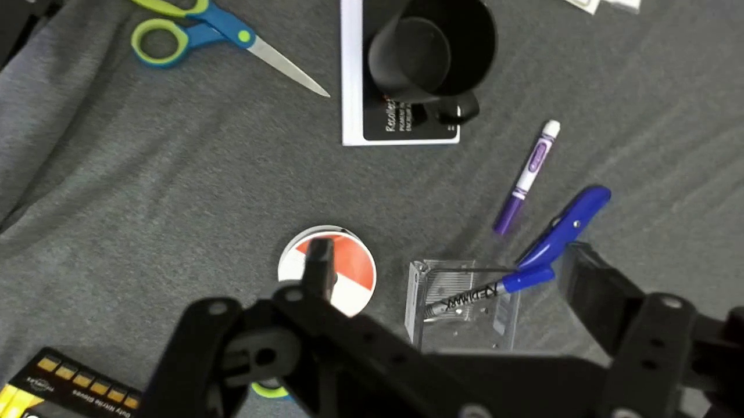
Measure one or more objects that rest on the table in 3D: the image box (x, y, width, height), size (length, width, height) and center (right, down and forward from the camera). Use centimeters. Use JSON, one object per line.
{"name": "purple marker", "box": [493, 120, 67, 115], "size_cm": [14.0, 1.7, 1.5], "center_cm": [17.4, -3.6, 48.5]}

